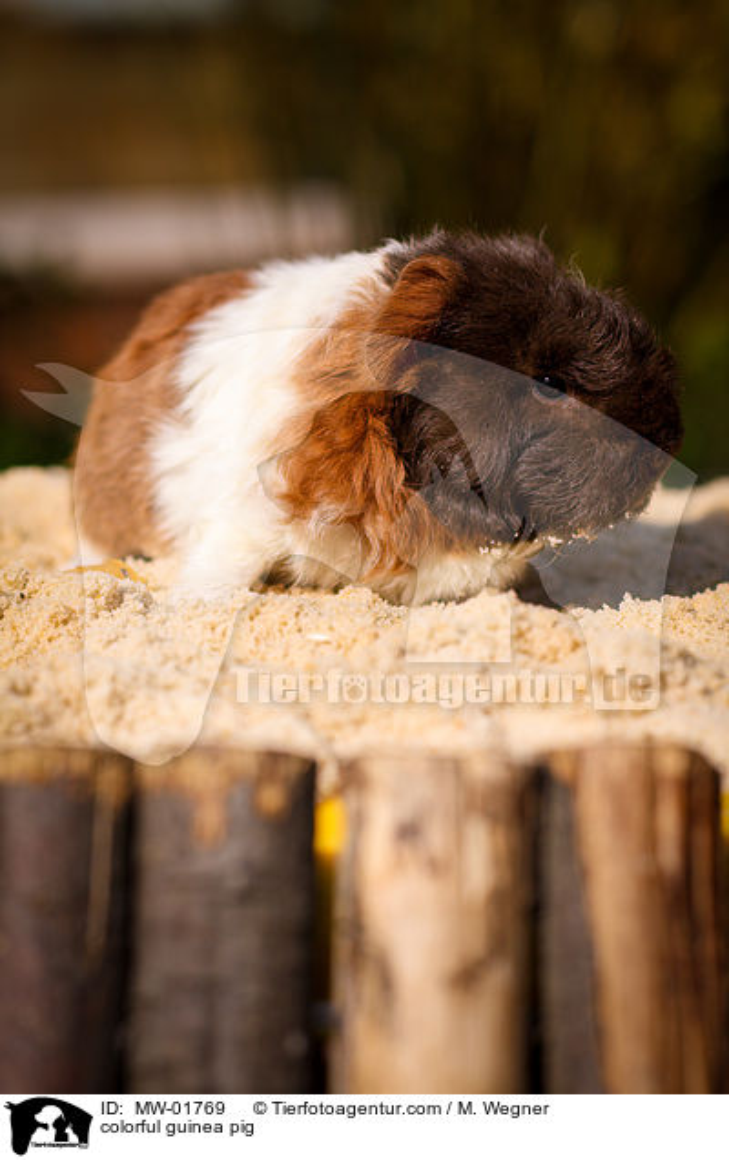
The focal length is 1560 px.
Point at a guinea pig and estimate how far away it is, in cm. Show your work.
Position in the image: (376, 422)
Edge pixels: (81, 455), (671, 383)
Size in pixels = √((671 - 81)² + (455 - 383)²) = 594 px
Real size ≈ 21.0 cm
Distance = focal length × real size / size in pixels = 1560 × 21.0 / 594 = 55.2 cm
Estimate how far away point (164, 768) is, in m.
0.429
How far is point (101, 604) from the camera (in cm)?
53.7
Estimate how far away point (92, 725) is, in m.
0.465
